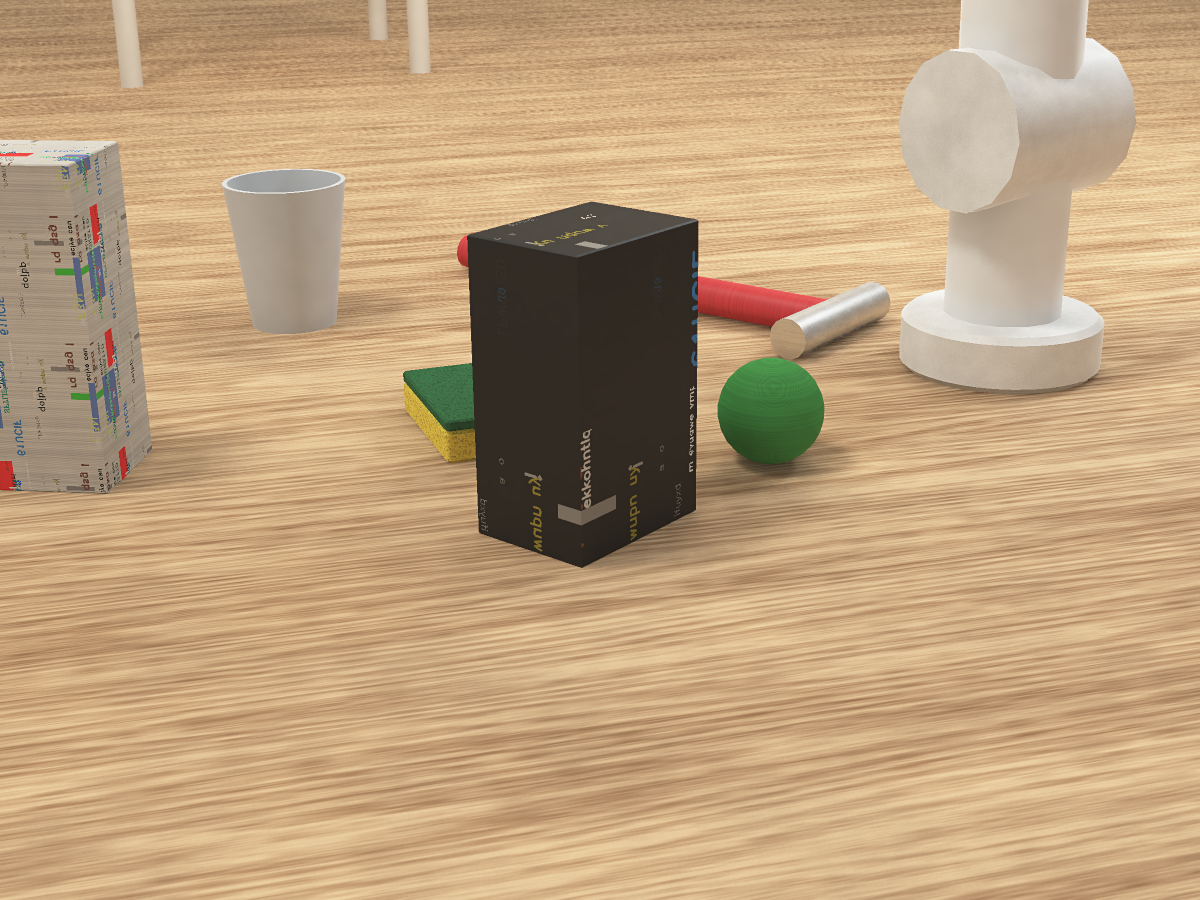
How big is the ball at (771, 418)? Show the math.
True span ≈ 5.6 cm
Edges: (771, 357), (771, 463)
Apparent span = 463 - 357 = 106 px
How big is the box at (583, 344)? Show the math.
True span ≈ 17.5 cm
Edges: (583, 204), (583, 567)
Apparent span = 567 - 204 = 363 px
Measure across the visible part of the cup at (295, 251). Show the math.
True span ≈ 6.8 cm
Edges: (237, 251), (340, 251)
Apparent span = 340 - 237 = 103 px
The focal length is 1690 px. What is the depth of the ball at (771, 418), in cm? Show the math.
Distance from the camera = focal length * true span / apparent span = 1690 * 5.6 / 106 = 89.3 cm
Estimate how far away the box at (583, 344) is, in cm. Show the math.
Distance from the camera = focal length * true span / apparent span = 1690 * 17.5 / 363 = 81.5 cm
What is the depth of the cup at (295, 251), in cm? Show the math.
Distance from the camera = focal length * true span / apparent span = 1690 * 6.8 / 103 = 111.6 cm
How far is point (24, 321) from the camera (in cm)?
84.6
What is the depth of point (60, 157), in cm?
83.2
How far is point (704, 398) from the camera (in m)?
1.009
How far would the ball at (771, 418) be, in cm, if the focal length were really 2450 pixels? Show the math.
Distance from the camera = focal length * true span / apparent span = 2450 * 5.6 / 106 = 129.4 cm
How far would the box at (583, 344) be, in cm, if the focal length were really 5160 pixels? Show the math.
Distance from the camera = focal length * true span / apparent span = 5160 * 17.5 / 363 = 248.8 cm
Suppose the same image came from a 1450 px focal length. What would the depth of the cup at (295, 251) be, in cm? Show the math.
Distance from the camera = focal length * true span / apparent span = 1450 * 6.8 / 103 = 95.7 cm
